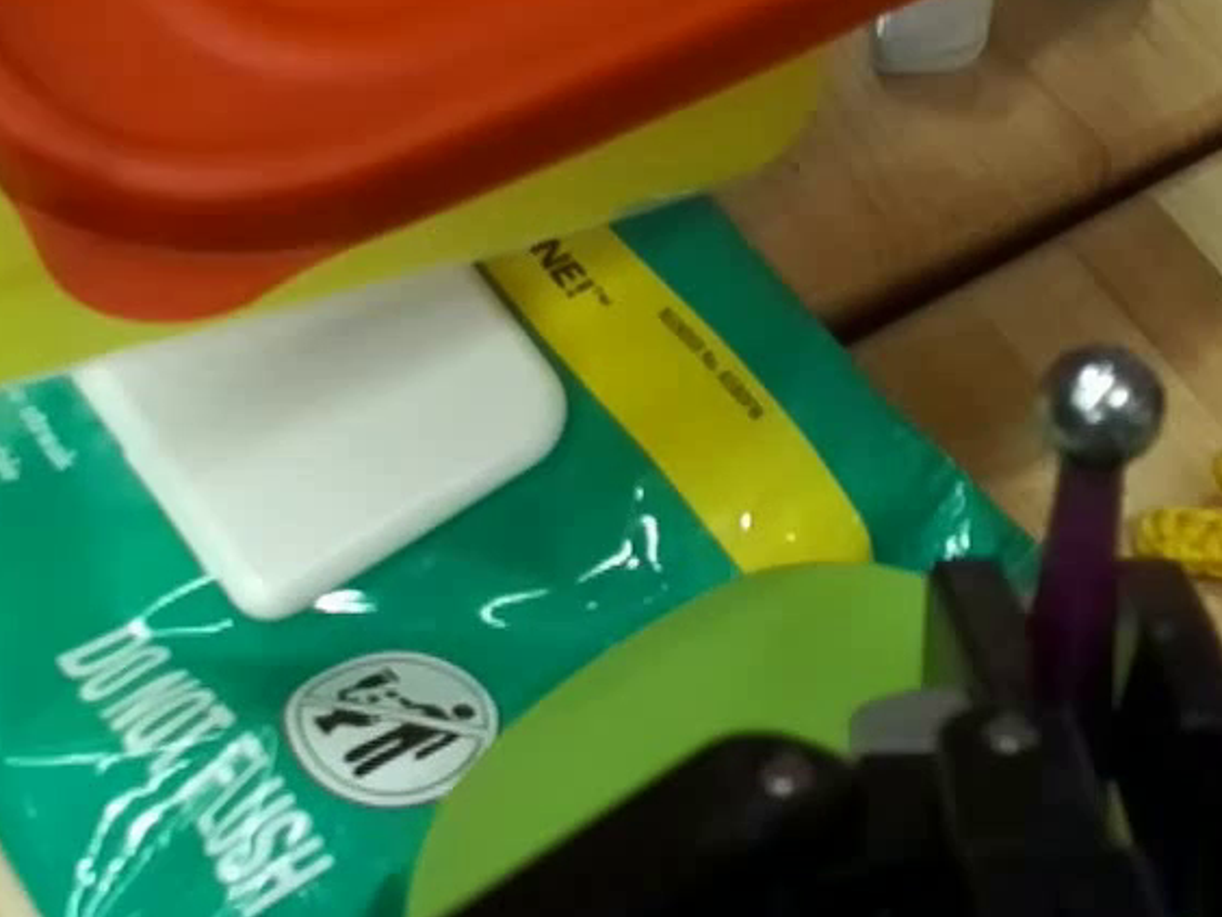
Prompt: I need the width of the shiny metal ball near (1103,397). (Unit: centimeters)
Response: roughly 1.1cm

Prompt: From the camera's point of view, is the green wipes packet near (209,755) or the shiny metal ball near (1103,397) farther away?
Response: the green wipes packet

Prompt: Find the real distance, not the image one, between the green wipes packet near (209,755) and the shiny metal ball near (1103,397). (Unit: centimeters)
Response: roughly 13.9cm

